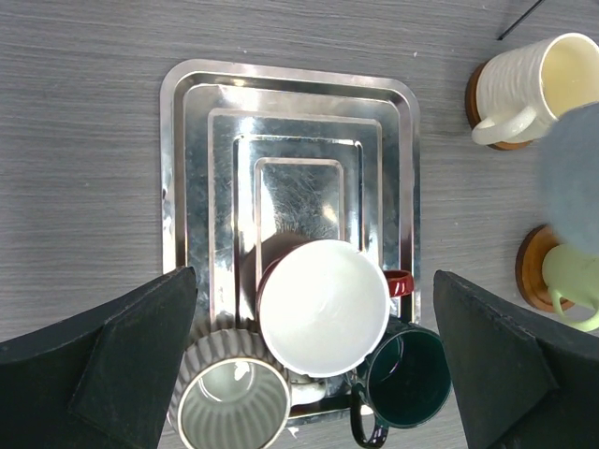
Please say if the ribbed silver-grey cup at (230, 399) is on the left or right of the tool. Left
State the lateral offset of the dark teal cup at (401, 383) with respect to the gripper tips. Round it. Right: 0.09 m
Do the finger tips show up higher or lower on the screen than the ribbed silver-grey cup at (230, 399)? Higher
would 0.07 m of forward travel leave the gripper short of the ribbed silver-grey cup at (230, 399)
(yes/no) No
